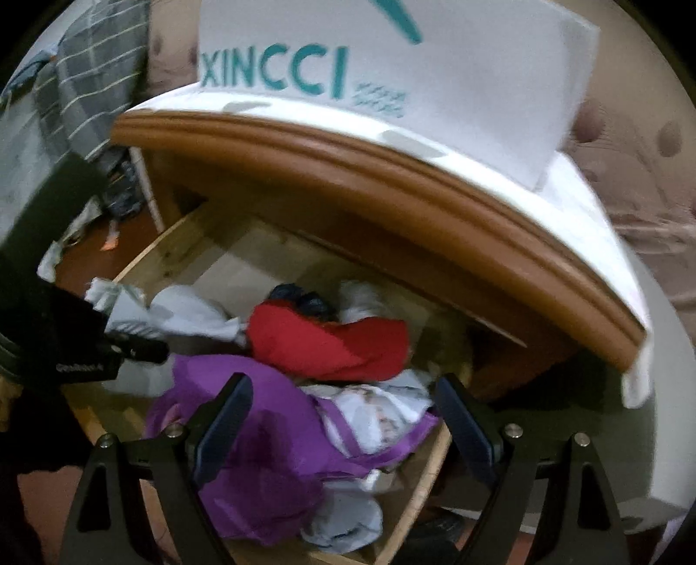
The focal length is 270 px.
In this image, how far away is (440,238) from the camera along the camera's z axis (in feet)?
0.324

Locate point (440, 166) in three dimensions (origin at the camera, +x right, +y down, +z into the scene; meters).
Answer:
(0.039, -0.054, 0.094)

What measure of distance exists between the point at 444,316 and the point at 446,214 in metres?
0.258

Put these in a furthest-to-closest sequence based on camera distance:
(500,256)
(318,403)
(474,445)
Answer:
1. (318,403)
2. (500,256)
3. (474,445)

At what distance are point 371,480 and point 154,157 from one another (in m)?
0.393

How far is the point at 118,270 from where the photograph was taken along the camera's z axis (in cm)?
60.2

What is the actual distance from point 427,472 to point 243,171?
0.756 feet

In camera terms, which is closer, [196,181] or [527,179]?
[527,179]

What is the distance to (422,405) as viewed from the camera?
19.2 centimetres

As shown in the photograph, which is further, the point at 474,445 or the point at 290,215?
the point at 290,215

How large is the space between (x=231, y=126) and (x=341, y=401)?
194 millimetres

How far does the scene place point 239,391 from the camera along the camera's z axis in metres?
0.094

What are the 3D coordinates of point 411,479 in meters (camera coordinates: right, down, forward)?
(0.054, 0.144, 0.175)

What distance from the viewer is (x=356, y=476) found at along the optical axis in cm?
17.6

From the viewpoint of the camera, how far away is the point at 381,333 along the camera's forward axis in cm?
19.8

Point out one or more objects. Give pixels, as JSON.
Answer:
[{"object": "white box", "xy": [478, 65]}]

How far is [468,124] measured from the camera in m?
0.105

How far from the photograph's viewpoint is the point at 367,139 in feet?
0.329
